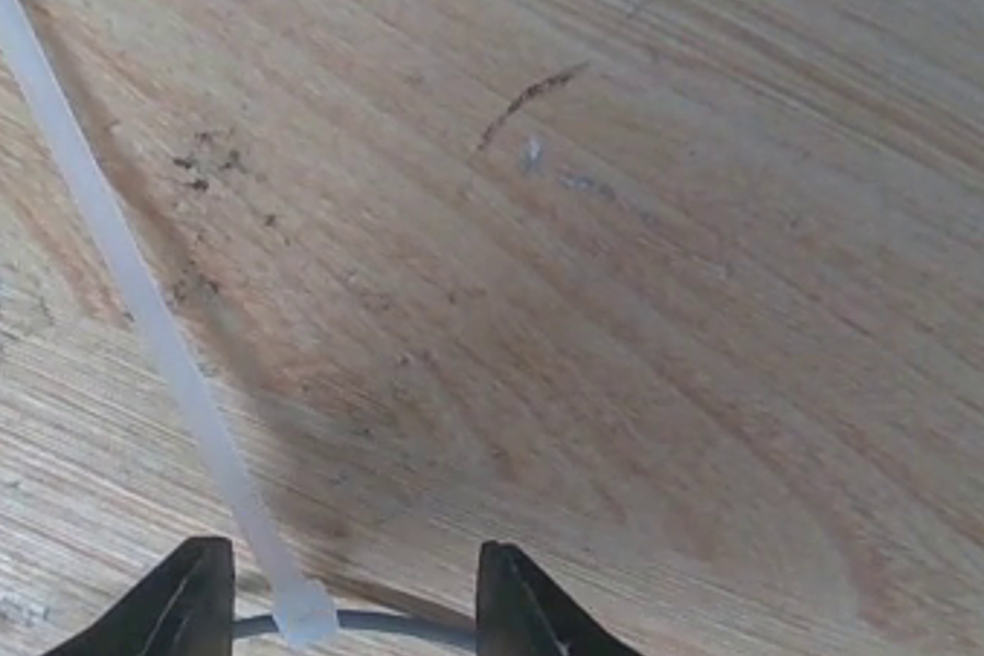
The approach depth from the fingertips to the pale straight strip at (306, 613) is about 0.6 cm.
